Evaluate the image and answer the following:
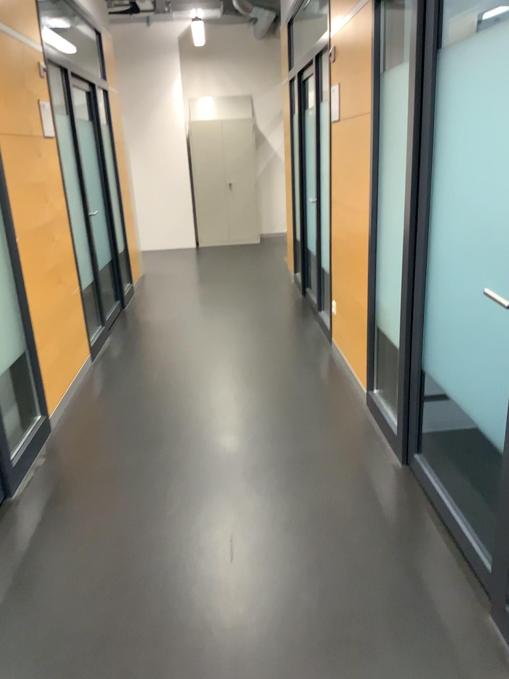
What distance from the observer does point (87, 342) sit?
4.00 metres

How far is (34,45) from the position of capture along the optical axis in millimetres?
3174

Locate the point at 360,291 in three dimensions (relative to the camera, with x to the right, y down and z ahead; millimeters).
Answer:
(638, -240, 3350)

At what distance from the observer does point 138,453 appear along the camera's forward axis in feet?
9.39

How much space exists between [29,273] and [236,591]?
200 cm

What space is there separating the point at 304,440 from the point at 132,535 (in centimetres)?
104

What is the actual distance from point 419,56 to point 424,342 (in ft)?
3.63

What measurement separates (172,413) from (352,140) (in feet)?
6.23

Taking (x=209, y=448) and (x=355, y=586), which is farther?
(x=209, y=448)

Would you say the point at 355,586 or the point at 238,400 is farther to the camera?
the point at 238,400

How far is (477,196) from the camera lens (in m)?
1.77

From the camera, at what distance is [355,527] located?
2221 mm

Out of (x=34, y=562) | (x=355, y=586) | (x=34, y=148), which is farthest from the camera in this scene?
(x=34, y=148)

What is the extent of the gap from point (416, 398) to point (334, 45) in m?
2.02

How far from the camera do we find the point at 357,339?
11.6ft

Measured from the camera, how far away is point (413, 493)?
2418mm

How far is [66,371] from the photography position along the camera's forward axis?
350 centimetres

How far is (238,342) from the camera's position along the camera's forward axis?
4.47m

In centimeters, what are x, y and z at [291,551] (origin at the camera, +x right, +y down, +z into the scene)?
(14, 82, 211)

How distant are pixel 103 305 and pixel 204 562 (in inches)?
123

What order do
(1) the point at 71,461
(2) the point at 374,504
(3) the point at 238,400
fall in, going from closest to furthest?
(2) the point at 374,504 → (1) the point at 71,461 → (3) the point at 238,400

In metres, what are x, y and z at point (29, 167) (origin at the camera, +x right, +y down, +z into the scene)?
(-1.19, -0.88, 2.99)

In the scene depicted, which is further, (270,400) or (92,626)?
(270,400)
